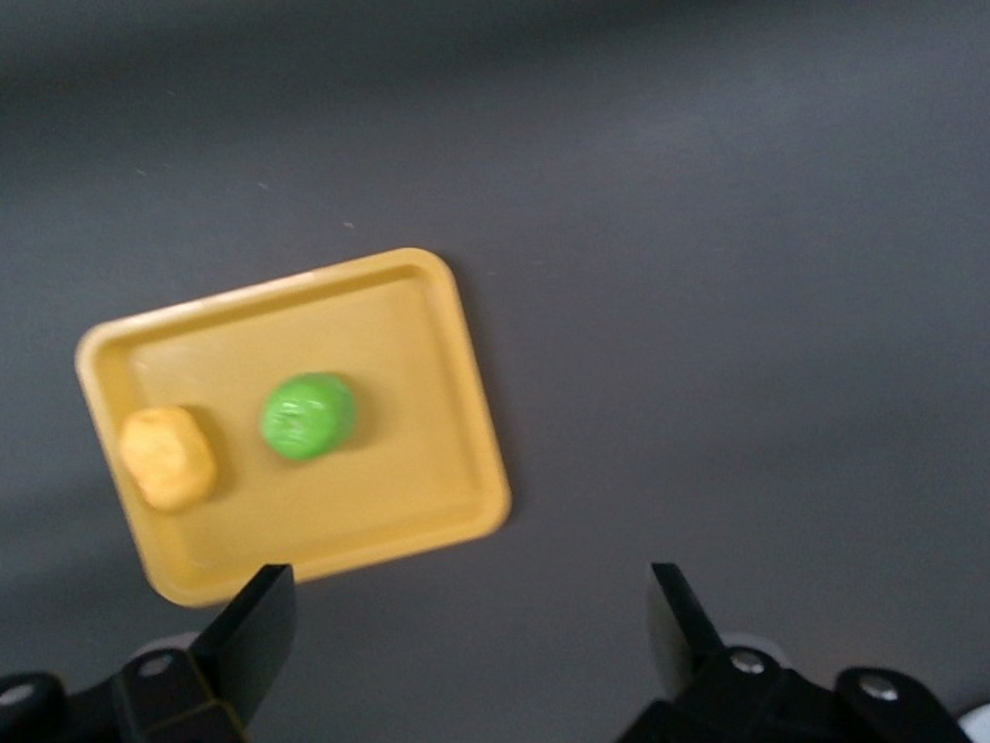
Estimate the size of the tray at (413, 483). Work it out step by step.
Actual span: about 32.9 cm
Edge pixels: (113, 474), (480, 382)
Span in pixels = sqrt((480 - 113)^2 + (474 - 382)^2) = 378 px
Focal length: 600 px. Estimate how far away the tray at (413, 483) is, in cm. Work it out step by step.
Distance = focal length * actual span / span in pixels = 600 * 32.9 / 378 = 52.2 cm
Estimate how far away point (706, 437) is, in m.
0.572
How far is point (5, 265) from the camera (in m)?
0.527
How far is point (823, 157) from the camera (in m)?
0.543
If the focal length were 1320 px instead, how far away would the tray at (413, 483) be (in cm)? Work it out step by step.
Distance = focal length * actual span / span in pixels = 1320 * 32.9 / 378 = 114.9 cm
